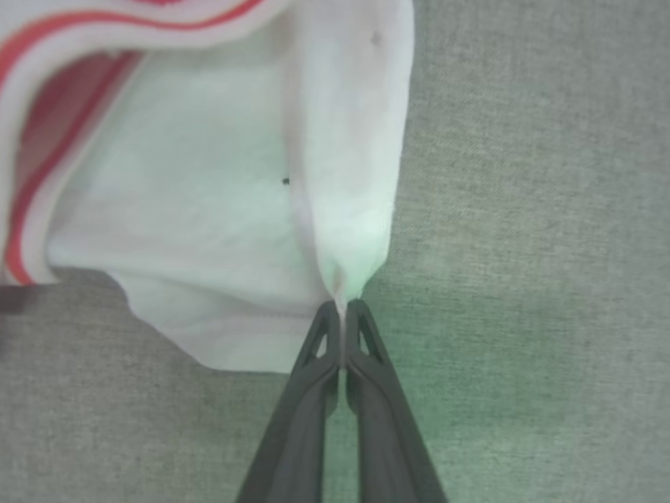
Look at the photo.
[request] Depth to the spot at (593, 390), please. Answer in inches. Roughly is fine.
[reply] 5
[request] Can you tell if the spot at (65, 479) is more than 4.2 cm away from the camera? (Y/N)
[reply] Y
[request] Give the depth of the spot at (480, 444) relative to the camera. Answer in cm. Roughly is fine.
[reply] 11
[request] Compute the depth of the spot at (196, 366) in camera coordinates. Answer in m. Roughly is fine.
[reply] 0.10
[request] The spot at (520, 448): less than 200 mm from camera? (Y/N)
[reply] Y
